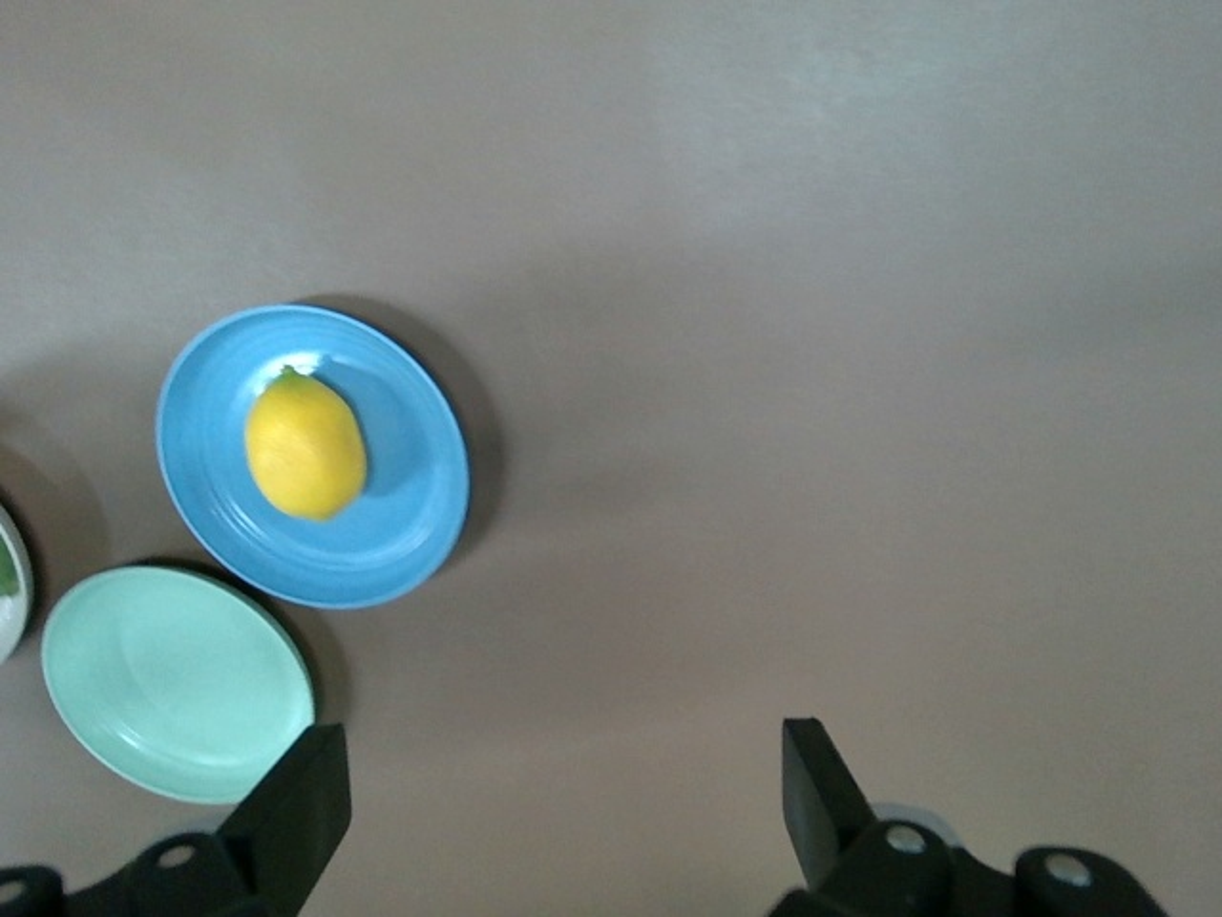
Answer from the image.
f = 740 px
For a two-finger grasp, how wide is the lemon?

about 7.6 centimeters

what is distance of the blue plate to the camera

about 47.5 centimeters

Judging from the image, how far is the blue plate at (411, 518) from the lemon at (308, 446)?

about 8.8 centimeters

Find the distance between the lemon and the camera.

about 41.0 centimeters

